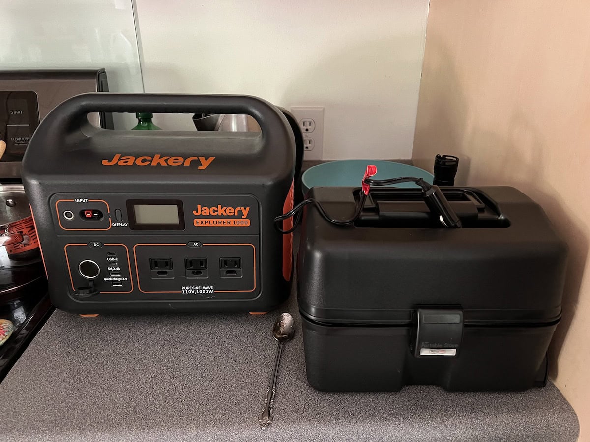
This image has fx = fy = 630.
Of the outlet cover plate at [311, 129] and the black power station handle at [171, 105], the camera is farther from the outlet cover plate.
The span of the black power station handle at [171, 105] along its longest direction is 27.7 centimeters.
The lcd display screen at [155, 214] is at a depth of 73.8 centimeters.
The physical length of the lcd display screen at [155, 214] comes to roughly 6.6 centimeters.
The actual length of the outlet cover plate at [311, 129] is close to 10.4 centimeters.
